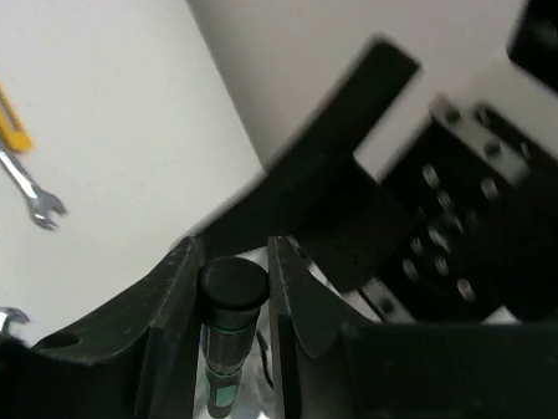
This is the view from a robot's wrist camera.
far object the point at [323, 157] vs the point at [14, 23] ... the point at [14, 23]
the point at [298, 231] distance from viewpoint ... 0.229 m
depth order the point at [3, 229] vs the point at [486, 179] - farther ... the point at [3, 229]
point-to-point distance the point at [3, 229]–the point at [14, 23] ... 0.218 m
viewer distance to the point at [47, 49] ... 0.483 m
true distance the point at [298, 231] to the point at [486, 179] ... 0.083 m
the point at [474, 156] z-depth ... 0.195 m
